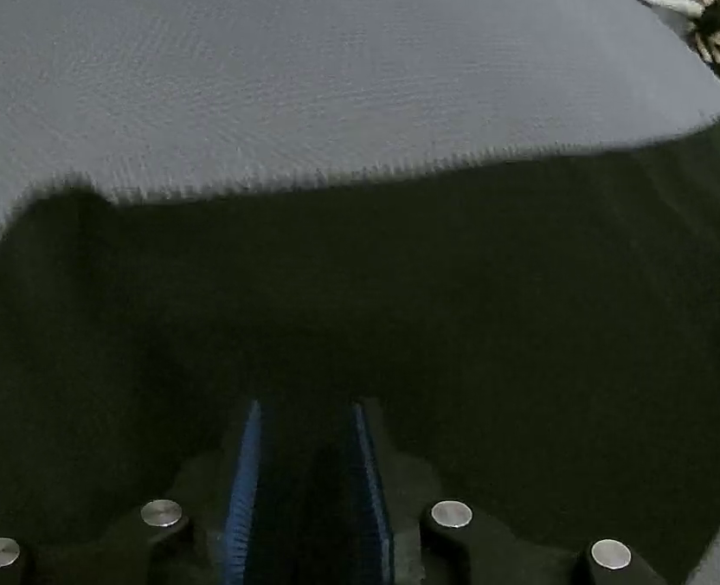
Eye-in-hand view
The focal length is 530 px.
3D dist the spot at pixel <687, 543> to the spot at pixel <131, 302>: 22.7 centimeters
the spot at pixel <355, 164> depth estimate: 21.7 centimeters
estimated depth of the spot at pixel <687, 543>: 16.8 centimeters
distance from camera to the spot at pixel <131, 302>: 15.3 centimeters
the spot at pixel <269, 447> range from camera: 14.4 centimeters
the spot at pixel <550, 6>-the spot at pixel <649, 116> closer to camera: the spot at pixel <649, 116>
